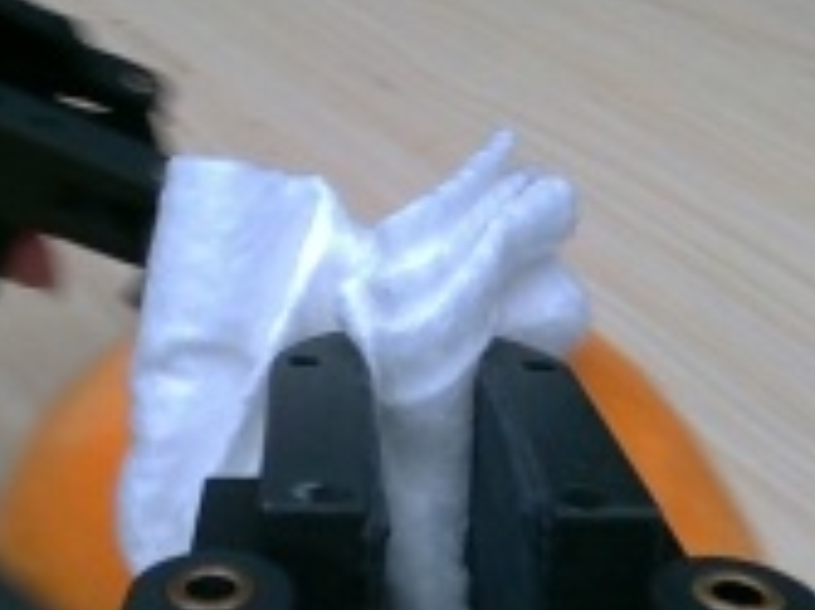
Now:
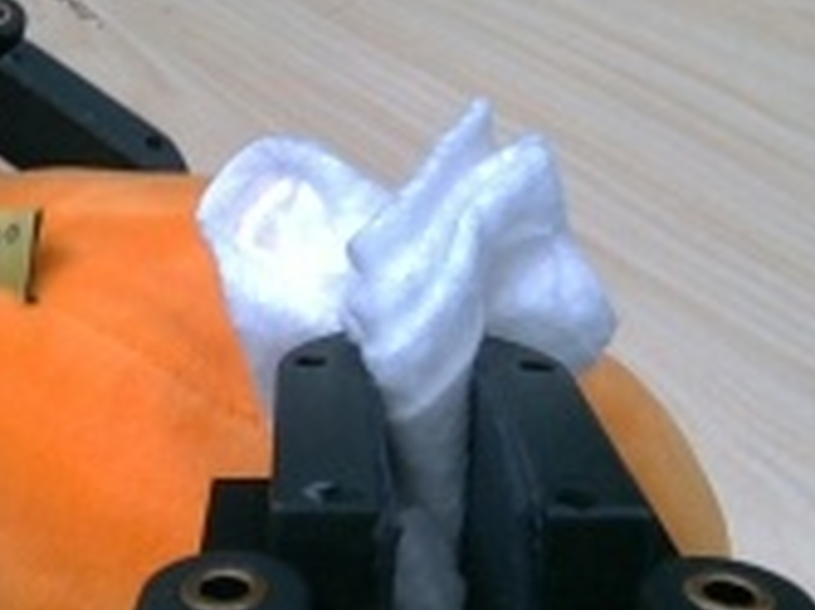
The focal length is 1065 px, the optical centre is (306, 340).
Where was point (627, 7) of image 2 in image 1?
[709, 185]
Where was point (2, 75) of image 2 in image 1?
moved
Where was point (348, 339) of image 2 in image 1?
moved
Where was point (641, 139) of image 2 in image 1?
[729, 322]
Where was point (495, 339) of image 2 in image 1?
moved
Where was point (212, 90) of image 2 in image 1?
hidden
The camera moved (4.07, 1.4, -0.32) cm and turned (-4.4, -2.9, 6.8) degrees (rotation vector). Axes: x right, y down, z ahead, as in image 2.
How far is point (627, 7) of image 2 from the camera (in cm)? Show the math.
In image 1: (709, 185)
Lens distortion: small
With the camera's turn undone = (709, 185) rotated by (4.4, 2.9, -6.8) degrees = (752, 44)
Disparity in x = 752 - 627 = 125 px
Pixels from centre = 752 - 306 = 446 px
Depth = (focal length * move right - pixels from centre * move ahead) / disparity = (1065 * 4.07 - 446 * (-0.32)) / 125 = (4334.55 - (-142.72)) / 125 = 4477.27 / 125 = 35.8 cm
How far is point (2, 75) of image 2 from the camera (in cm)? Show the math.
In image 1: it moved, so can't triangulate
Estimated depth: about 17.7 cm
